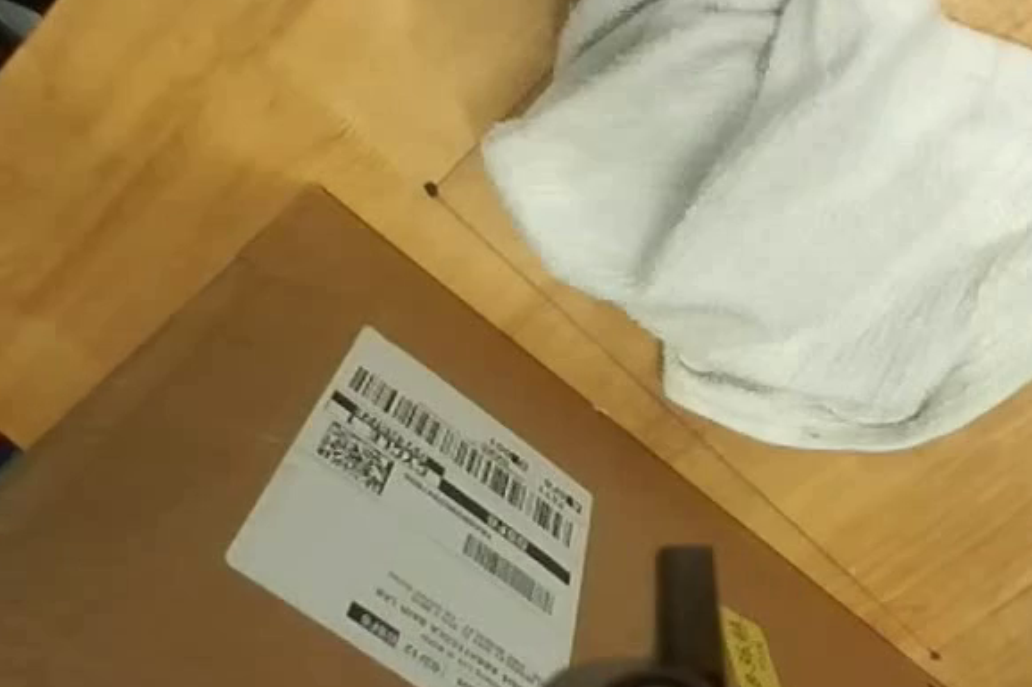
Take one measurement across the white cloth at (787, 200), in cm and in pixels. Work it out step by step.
Actual size ≈ 16.0 cm
Endpoints: (665, 349), (942, 15)
Size in pixels = √((942 − 665)² + (349 − 15)²) = 434 px
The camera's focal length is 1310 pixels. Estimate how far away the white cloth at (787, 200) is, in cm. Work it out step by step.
Distance = focal length × actual size / size in pixels = 1310 × 16.0 / 434 = 48.3 cm
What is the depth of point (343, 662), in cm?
33.0
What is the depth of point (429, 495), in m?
0.412
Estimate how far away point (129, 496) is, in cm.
32.3
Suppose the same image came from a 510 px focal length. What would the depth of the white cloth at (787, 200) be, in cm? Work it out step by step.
Distance = focal length × actual size / size in pixels = 510 × 16.0 / 434 = 18.8 cm
